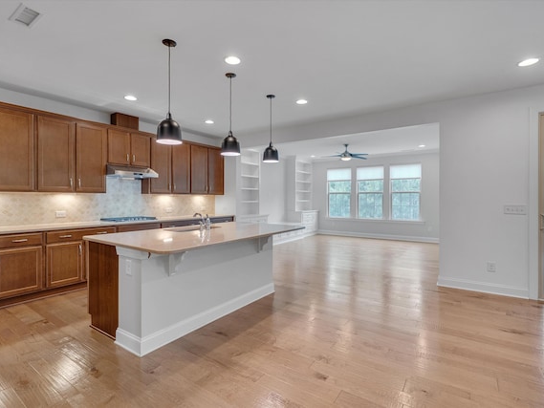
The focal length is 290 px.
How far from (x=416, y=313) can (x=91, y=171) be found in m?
4.90

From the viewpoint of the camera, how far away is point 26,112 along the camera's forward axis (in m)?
3.76

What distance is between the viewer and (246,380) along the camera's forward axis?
2109mm

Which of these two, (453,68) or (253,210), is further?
(253,210)

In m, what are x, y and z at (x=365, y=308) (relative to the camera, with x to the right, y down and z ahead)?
(1.12, 1.25, 3.49)

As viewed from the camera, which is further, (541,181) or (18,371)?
(541,181)

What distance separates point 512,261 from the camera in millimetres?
3900

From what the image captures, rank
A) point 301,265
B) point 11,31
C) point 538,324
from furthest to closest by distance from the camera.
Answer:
point 301,265 → point 538,324 → point 11,31

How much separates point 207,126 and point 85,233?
2994mm

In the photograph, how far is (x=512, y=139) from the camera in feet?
12.7

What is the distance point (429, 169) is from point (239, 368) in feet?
27.7

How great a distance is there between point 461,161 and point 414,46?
2200mm

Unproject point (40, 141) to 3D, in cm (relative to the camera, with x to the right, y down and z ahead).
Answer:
(-313, -84, 389)

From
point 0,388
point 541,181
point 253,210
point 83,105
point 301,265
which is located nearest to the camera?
point 0,388

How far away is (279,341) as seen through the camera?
2671mm

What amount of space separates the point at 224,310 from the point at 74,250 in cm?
240

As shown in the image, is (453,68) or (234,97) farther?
(234,97)

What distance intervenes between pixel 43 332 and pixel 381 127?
5198 millimetres

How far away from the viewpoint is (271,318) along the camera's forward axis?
317 centimetres

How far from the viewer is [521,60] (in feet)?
10.0

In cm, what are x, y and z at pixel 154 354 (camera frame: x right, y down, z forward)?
(-100, 128, 244)

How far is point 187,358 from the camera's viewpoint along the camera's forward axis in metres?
2.39

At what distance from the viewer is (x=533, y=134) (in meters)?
3.77
